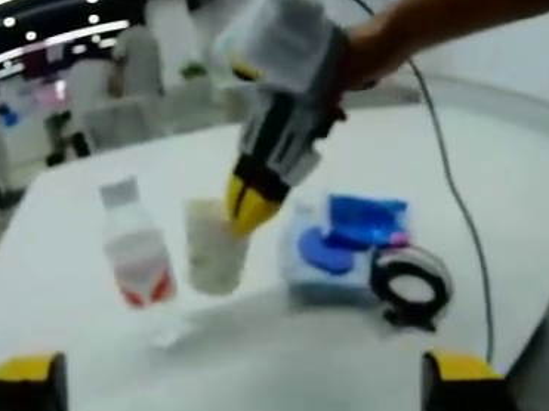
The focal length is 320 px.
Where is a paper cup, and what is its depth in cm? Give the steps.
Location: (213, 250)
Edge pixels: (187, 247), (246, 247)
Apparent size = 246 - 187 = 59 px
Real size ~ 5.5 cm
Depth = focal length * real size / apparent size = 320 * 5.5 / 59 = 29.8 cm
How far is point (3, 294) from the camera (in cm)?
38.3
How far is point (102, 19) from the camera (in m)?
4.65
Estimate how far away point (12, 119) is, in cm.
382.1
